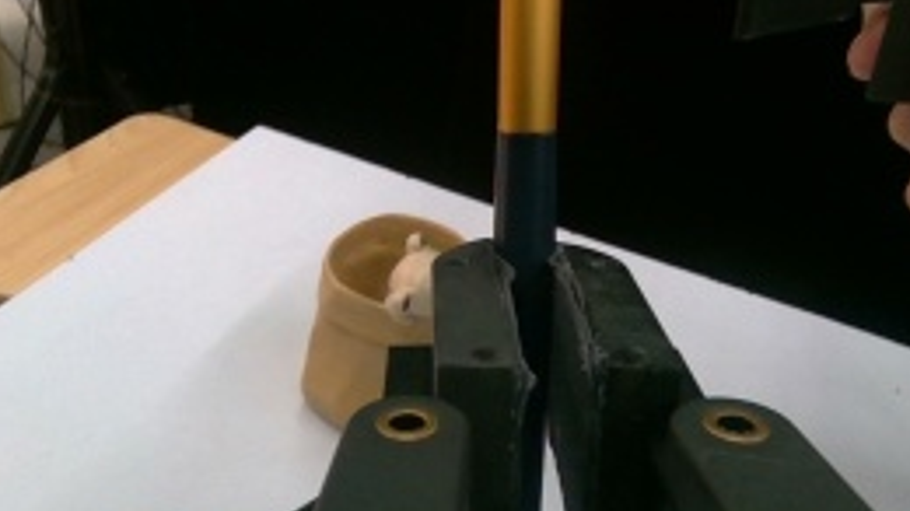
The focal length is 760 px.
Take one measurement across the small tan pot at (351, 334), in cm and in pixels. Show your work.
True size ≈ 10.5 cm
Edge pixels: (341, 423), (403, 215)
Apparent size = √((403 - 341)² + (423 - 215)²) = 217 px
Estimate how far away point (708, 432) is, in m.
0.073
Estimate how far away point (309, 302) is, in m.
0.431
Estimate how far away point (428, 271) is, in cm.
30.5
